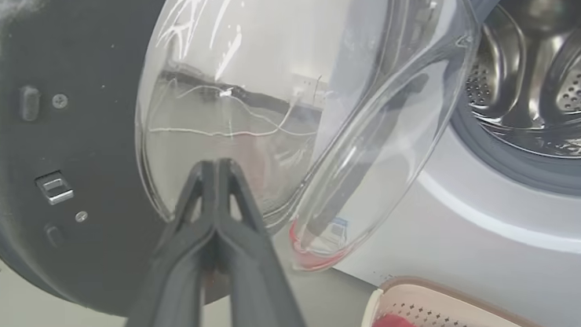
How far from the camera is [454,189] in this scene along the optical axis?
0.610 meters

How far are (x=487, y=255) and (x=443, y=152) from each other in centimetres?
17.5

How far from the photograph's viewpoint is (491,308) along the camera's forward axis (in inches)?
23.65

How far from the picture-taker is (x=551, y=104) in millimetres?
868

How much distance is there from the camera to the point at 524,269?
0.618 metres

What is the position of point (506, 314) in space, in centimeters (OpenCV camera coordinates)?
(30.1, 21.2, 59.3)

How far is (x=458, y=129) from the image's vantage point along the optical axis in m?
0.564

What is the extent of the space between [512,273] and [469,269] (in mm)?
56

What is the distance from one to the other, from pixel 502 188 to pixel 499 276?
0.149 metres

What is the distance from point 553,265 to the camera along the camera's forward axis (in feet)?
1.963

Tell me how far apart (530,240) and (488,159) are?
5.23 inches

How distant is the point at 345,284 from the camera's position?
76.6 cm

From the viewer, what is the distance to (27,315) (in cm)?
60.5

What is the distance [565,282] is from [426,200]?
0.726 ft

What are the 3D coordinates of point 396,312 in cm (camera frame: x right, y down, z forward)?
(16.3, 23.3, 64.3)

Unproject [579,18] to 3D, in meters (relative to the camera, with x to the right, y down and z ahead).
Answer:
(0.541, -0.274, 0.774)

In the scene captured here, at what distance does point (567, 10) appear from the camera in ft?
2.534
